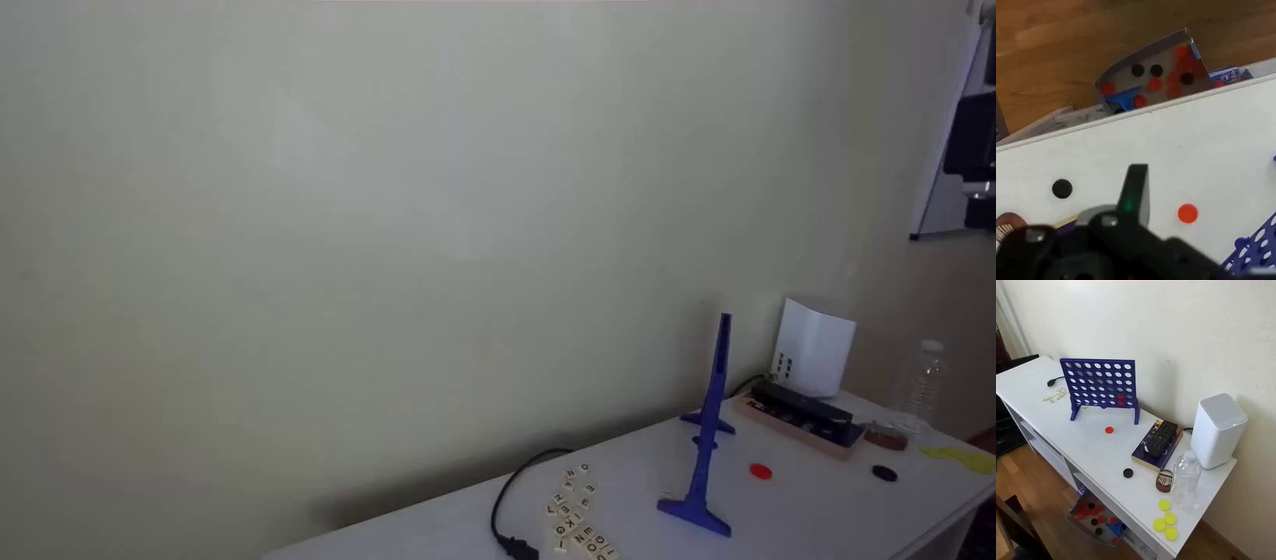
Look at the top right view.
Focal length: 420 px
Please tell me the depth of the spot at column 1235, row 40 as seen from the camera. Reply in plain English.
It's 117.5 centimetres away.

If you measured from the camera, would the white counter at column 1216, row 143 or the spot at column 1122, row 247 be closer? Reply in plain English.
The spot at column 1122, row 247 is closer.

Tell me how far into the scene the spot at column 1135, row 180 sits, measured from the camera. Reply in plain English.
Roughly 14.4 centimetres from the viewpoint.

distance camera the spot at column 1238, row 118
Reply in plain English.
About 61.6 centimetres from the camera.

